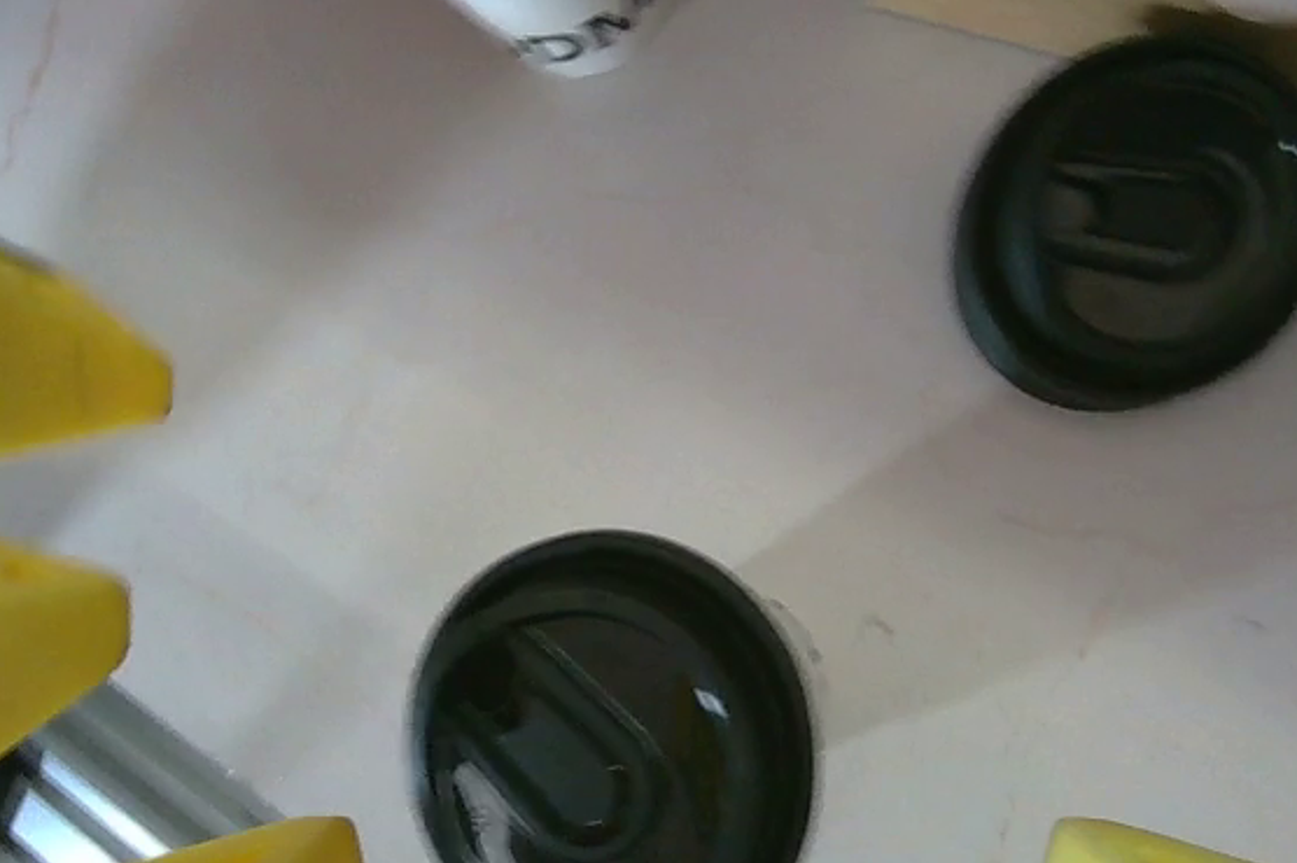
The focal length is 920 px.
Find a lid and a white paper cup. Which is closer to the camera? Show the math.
Lid: pixel (614, 747), depth ≈ 16.9 cm
White paper cup: pixel (572, 24), depth ≈ 27.6 cm
Comparison: 16.9 < 27.6
Answer: lid
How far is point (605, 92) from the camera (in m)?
0.31
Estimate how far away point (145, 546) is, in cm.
35.6
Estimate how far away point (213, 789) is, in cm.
34.5
